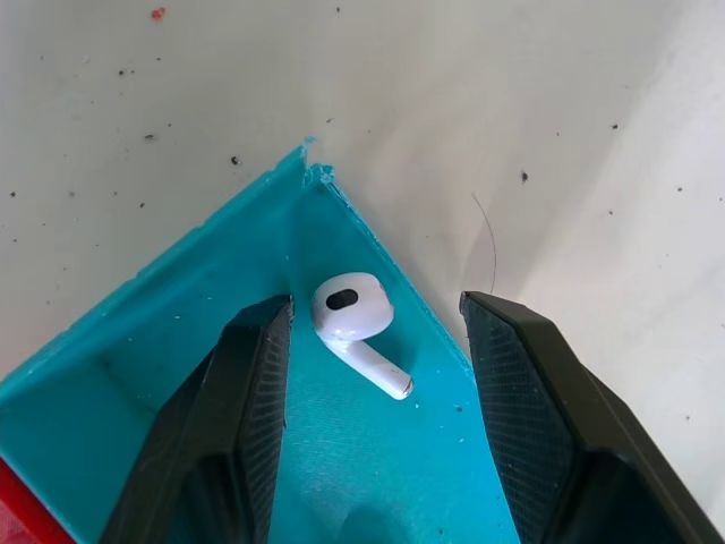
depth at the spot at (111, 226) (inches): 4.1
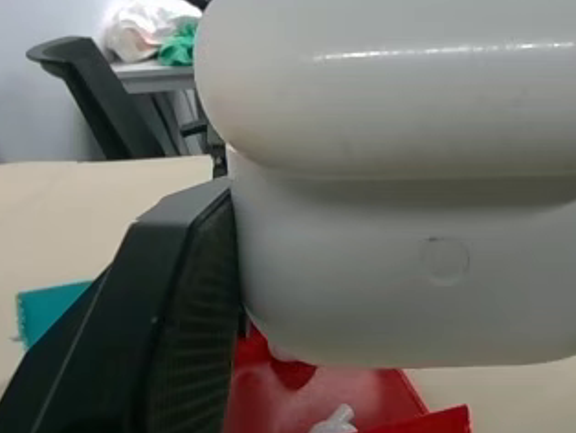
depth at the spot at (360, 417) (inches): 11.5
